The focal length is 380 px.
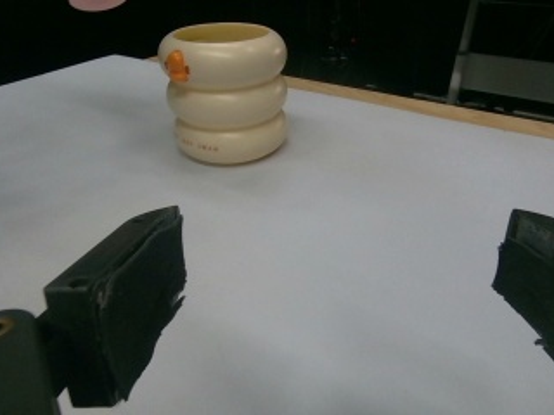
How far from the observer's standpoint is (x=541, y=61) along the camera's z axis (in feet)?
4.437

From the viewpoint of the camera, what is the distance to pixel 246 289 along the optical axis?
213 millimetres

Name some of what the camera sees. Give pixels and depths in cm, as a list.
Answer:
- cream ringed cup (224, 92): 28.8 cm

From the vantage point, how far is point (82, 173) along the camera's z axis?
0.326m

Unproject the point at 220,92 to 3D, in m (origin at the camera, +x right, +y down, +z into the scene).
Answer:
(-0.042, -0.087, 0.288)

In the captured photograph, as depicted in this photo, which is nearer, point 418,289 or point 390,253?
point 418,289

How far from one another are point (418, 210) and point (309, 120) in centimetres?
17.9

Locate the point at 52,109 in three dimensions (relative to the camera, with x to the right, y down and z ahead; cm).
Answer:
(-25.7, -11.3, 44.8)

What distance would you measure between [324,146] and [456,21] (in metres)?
1.456

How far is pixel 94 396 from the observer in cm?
6.7

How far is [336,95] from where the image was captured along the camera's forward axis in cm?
50.7

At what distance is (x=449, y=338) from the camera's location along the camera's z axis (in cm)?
18.0

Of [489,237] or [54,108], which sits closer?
[489,237]

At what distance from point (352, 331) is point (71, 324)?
0.149m

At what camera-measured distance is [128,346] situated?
0.070m

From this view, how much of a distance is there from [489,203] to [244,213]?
179mm

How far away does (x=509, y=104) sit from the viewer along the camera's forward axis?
4.877ft
